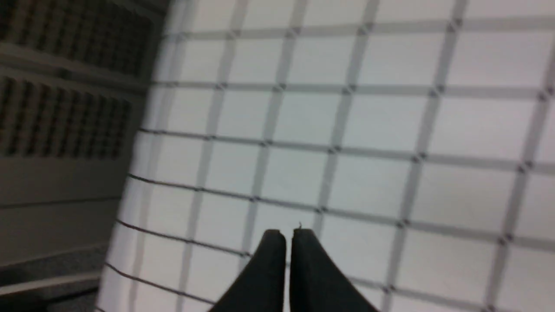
Compare the point at column 383, row 209 with the point at column 176, row 203: which one is closer to the camera? -> The point at column 383, row 209
